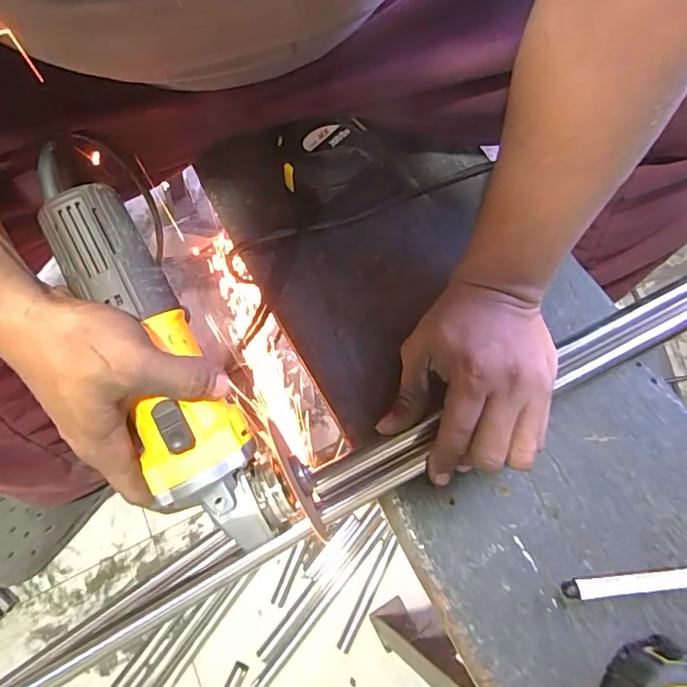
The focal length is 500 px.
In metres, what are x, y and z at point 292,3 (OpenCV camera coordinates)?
(-0.029, -0.191, 0.262)

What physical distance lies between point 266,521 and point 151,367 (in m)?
0.124

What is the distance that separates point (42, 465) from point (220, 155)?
0.427 metres

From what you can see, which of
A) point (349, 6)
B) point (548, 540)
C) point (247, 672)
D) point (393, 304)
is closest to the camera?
point (349, 6)

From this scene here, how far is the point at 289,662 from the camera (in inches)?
27.79

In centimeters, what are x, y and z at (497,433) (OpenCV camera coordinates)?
(9.6, 5.4, 32.8)

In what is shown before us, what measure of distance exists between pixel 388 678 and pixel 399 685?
1.5 cm

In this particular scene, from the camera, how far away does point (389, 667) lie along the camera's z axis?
0.705 metres

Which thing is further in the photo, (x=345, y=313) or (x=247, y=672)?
(x=247, y=672)

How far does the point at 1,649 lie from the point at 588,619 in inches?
29.27

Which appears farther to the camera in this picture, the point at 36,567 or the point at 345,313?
the point at 36,567

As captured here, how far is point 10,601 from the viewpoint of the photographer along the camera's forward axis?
72.3 centimetres

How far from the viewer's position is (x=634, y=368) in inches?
15.95

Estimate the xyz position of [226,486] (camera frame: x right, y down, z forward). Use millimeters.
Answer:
(-73, 87, 322)

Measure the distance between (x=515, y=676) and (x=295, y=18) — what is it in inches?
17.01

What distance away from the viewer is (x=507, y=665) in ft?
1.162

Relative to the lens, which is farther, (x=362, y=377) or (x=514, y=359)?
(x=362, y=377)

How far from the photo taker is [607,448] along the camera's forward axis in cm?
39.5

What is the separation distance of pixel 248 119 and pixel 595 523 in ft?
1.302

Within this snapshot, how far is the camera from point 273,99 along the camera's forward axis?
0.367 metres

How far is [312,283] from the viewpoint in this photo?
1.437ft

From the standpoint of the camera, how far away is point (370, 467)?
1.250 ft

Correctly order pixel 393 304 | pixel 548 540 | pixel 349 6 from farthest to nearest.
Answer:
pixel 393 304
pixel 548 540
pixel 349 6
